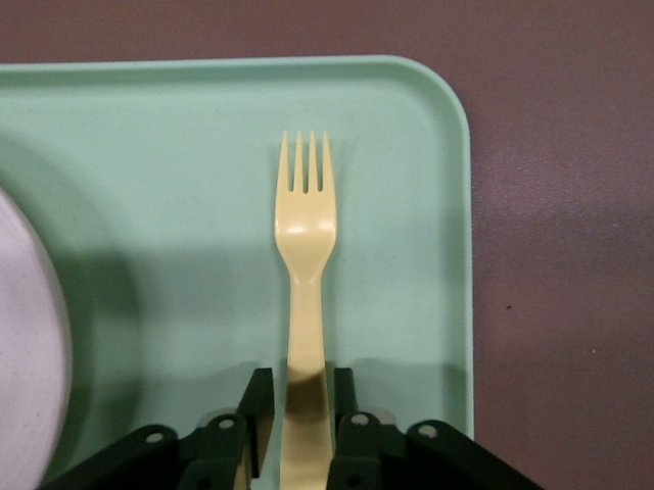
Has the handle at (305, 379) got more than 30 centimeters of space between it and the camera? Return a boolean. false
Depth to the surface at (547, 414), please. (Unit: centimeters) Its depth is about 17.0 centimeters.
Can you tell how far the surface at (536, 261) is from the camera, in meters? Somewhere near 0.170 meters.
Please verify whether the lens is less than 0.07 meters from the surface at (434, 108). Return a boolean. false
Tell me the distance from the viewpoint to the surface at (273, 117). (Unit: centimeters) I'd say 16.7 centimeters.
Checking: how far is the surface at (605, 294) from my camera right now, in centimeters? It's about 16.9 centimeters away.
